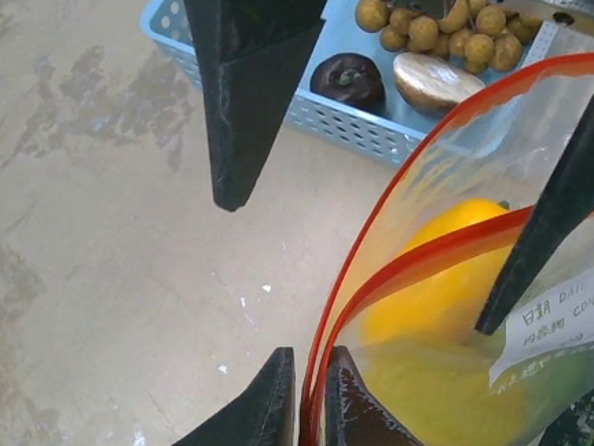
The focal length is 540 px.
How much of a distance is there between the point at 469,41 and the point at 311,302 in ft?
0.76

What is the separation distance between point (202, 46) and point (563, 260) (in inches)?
5.10

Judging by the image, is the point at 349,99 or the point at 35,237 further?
the point at 35,237

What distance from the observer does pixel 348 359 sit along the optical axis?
0.13m

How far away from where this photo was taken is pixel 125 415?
416mm

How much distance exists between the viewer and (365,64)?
1.371 feet

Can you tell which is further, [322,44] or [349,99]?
[322,44]

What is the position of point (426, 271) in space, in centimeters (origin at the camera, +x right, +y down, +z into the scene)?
(3.7, 1.4, 15.0)

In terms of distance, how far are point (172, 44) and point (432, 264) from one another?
1.116 ft

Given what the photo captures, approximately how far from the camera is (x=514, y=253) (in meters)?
0.12

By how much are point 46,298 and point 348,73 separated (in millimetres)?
313

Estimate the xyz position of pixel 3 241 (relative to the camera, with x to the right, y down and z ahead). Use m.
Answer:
(-0.261, 0.018, 0.498)

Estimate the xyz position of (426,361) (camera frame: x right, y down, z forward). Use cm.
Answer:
(4.3, 4.6, 17.2)

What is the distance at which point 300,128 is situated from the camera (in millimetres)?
467

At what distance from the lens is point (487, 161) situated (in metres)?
0.18

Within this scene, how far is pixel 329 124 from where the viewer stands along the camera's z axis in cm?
41.9

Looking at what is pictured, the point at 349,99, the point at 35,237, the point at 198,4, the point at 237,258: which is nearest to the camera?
the point at 198,4

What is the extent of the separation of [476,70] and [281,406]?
391mm

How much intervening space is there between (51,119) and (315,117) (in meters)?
0.27

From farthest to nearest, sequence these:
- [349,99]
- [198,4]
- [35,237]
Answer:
[35,237]
[349,99]
[198,4]

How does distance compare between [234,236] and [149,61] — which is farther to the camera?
[149,61]

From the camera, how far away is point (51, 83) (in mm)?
553

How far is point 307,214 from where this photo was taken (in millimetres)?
442
